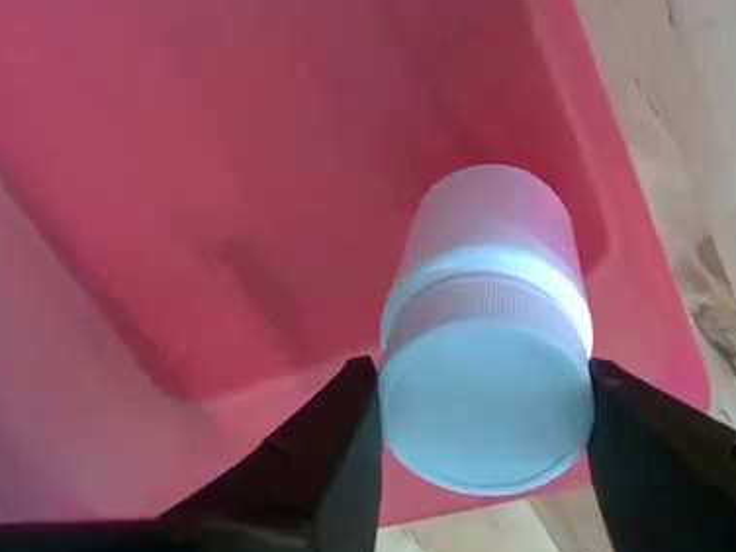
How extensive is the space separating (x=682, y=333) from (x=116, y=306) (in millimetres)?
182

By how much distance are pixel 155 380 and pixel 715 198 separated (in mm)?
190

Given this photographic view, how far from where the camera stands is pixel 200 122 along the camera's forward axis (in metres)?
0.186

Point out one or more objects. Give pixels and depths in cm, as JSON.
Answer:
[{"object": "white bottle", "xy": [484, 363], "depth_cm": 9.5}]

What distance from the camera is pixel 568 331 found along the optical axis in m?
0.097

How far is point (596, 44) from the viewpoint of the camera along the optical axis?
0.149 meters

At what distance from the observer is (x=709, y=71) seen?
14.5 cm

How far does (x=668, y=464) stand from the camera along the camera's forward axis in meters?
0.071

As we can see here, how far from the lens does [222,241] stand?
0.202m

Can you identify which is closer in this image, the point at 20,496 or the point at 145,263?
the point at 20,496

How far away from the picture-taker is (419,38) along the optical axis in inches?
6.28

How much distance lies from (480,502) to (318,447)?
168 millimetres

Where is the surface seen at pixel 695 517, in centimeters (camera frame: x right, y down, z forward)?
(3.6, 2.6, 6.6)

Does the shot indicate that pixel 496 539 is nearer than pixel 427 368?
No

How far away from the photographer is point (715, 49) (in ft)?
0.468

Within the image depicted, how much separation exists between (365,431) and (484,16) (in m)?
0.114

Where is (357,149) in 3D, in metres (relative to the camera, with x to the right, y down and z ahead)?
(-0.002, -0.035, 0.177)

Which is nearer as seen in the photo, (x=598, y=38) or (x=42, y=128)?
(x=598, y=38)
